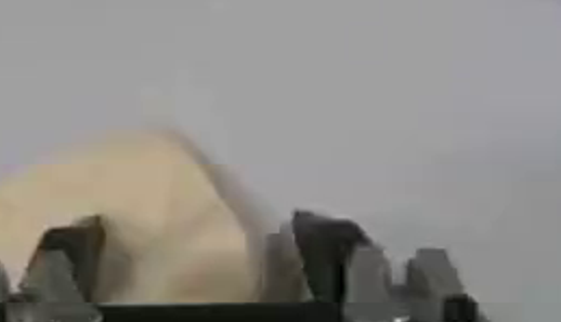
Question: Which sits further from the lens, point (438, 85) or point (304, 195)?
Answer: I think point (438, 85).

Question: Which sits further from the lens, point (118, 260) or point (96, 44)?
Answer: I think point (96, 44).

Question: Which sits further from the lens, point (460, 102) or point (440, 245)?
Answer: I think point (460, 102).

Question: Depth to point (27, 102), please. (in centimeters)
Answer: Around 27.5 cm.

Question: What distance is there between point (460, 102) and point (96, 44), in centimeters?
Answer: Approximately 15.5 cm.

